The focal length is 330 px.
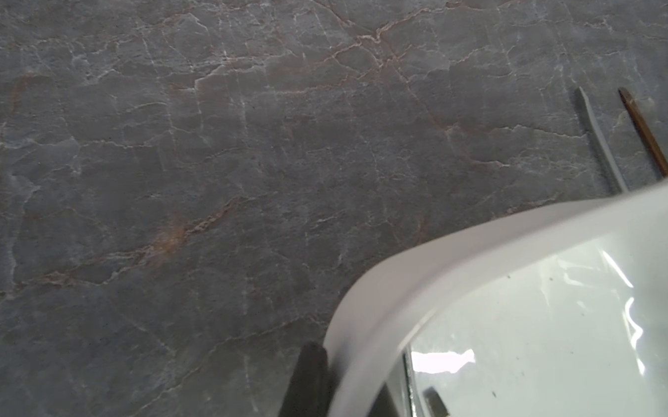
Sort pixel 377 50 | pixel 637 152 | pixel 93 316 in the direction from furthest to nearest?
1. pixel 637 152
2. pixel 377 50
3. pixel 93 316

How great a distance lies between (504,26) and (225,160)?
19.3cm

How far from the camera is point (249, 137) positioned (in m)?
0.17

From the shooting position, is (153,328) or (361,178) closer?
(153,328)

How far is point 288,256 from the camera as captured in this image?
0.16 metres

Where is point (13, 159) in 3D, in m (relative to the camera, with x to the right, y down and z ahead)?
(-0.145, -0.021, 0.145)

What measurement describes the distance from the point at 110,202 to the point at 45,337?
56 mm

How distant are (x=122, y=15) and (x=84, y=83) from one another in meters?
0.04

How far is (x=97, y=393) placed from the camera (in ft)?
0.47

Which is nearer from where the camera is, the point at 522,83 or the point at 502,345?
the point at 502,345

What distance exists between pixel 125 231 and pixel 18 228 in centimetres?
4.3

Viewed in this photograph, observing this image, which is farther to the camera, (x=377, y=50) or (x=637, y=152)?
(x=637, y=152)

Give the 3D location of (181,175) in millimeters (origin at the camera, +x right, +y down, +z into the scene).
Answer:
(-74, -15, 159)

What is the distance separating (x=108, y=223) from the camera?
0.15 m

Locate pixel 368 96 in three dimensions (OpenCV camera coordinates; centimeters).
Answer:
(1.9, -6.0, 18.4)

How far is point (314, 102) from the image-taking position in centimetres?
17.7

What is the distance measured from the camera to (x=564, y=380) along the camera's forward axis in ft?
0.54

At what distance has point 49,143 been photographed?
0.15 m

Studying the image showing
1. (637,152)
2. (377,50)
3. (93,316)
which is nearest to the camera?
(93,316)

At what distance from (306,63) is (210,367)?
0.15 m

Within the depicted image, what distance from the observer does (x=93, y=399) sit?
142 millimetres

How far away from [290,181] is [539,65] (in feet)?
0.58

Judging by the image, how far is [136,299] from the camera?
0.15 metres
